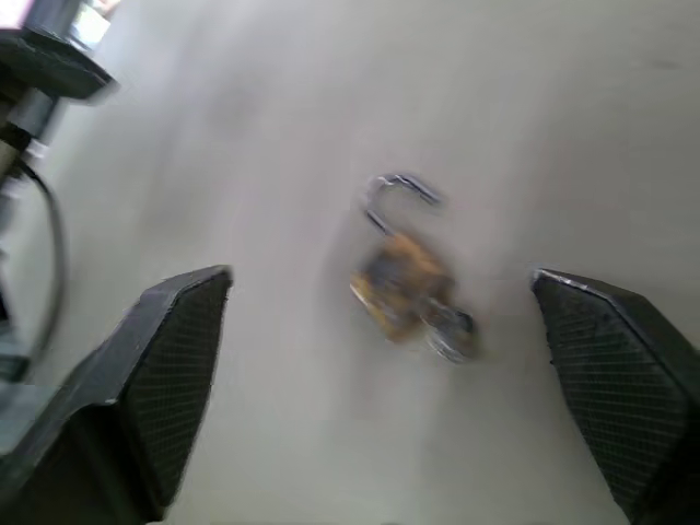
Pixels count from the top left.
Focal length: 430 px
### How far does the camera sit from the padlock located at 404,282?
I'd estimate 11.9 cm.

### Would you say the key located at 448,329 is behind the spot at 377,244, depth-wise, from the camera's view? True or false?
false

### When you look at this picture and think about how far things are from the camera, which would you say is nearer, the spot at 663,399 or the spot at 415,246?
Pretty sure it's the spot at 663,399.

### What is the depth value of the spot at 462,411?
About 10.1 cm.

